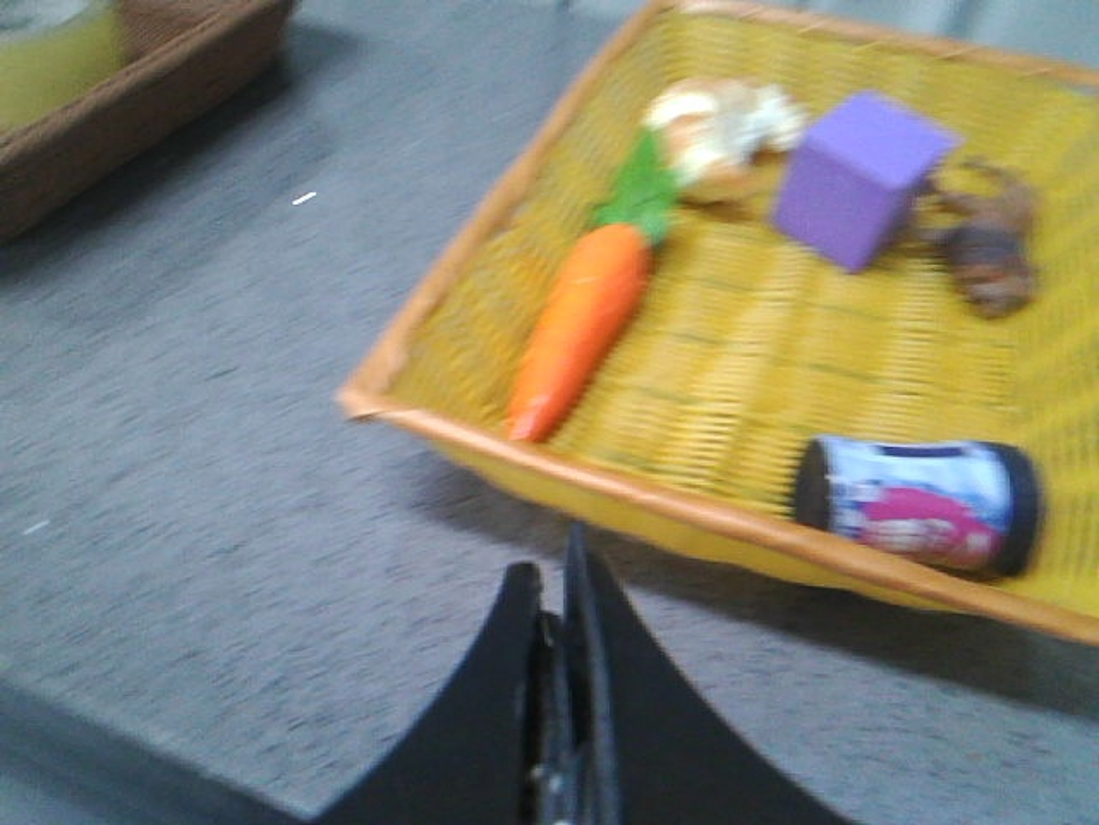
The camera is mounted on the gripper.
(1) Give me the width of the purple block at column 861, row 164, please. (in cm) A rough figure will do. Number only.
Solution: 7
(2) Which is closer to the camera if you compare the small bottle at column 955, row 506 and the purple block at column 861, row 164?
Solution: small bottle
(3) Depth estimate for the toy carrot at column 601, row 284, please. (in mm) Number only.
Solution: 394
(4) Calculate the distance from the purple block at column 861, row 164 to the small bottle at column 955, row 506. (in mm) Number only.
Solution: 199
